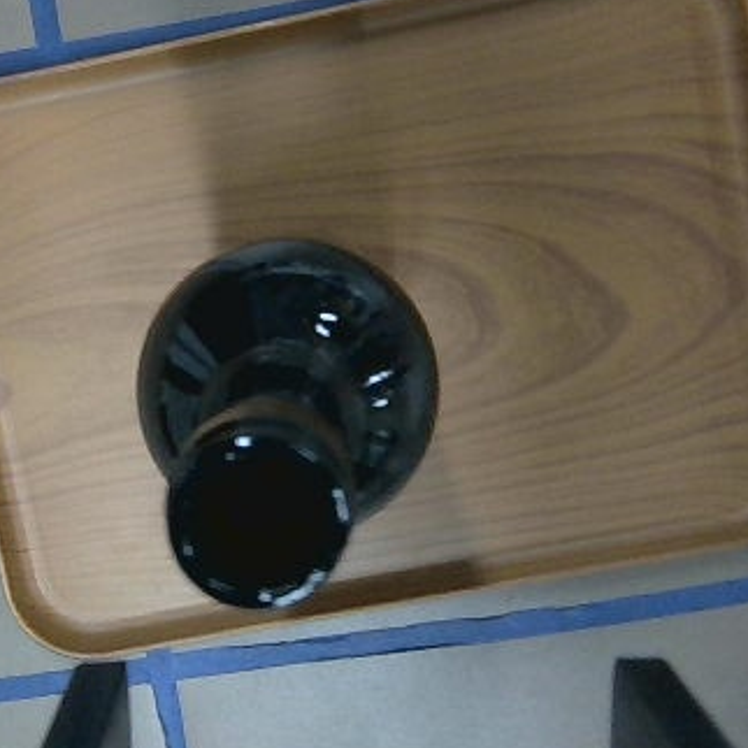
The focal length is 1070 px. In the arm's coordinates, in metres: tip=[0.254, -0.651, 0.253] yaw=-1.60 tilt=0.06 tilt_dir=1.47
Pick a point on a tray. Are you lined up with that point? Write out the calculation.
Tray: at (533, 138)
Spot straight below the gripper: (357, 525)
Offset right in the picture ≈ 0.067 m
Offset up in the picture ≈ 0.099 m
Picture right, in the arm's axes = (cos(yaw), sin(yaw)) = (cos(-1.60), sin(-1.60)) = (-0.029, -1.000)
Picture up, in the arm's axes = (-sin(yaw), cos(yaw)) = (1.000, -0.029)
Move = offset right × picture right + offset up × picture up = 0.067 × (-0.029, -1.000) + 0.099 × (1.000, -0.029) = (0.097, -0.070) m
New position = tip + move = (0.254, -0.651) + (0.097, -0.070) = (0.351, -0.721) m
Length of the move = √(0.097² + (-0.070)²) = 0.120 m
Lined up (within 0.02 m)? 0.120 ≥ 0.02, so no
